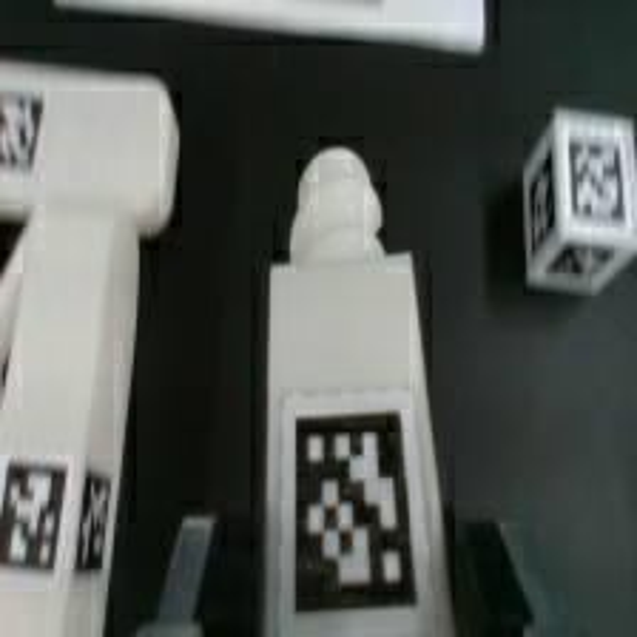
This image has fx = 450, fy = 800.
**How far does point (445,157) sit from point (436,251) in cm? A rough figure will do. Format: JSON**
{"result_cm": 3}

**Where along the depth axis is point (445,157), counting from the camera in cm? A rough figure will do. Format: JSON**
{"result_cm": 21}

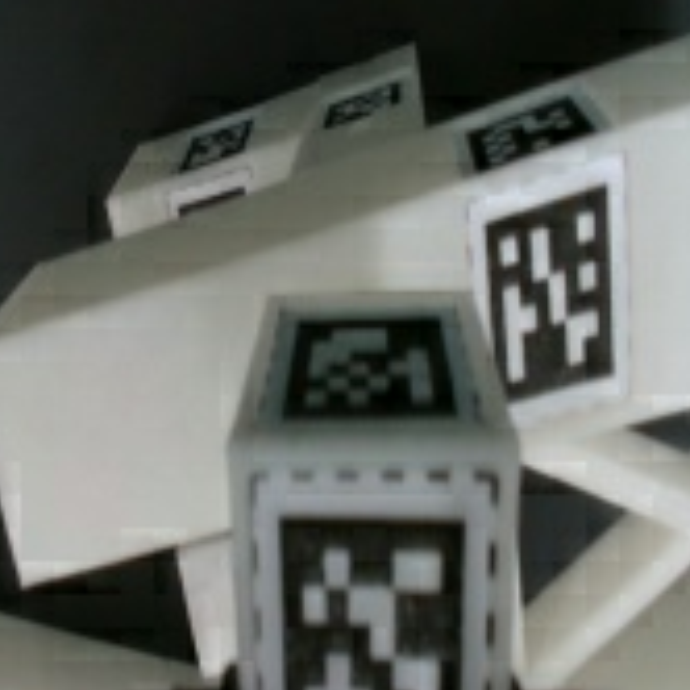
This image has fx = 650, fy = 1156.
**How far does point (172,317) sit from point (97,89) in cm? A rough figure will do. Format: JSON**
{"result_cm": 11}

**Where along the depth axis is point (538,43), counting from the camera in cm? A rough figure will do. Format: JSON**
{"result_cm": 20}

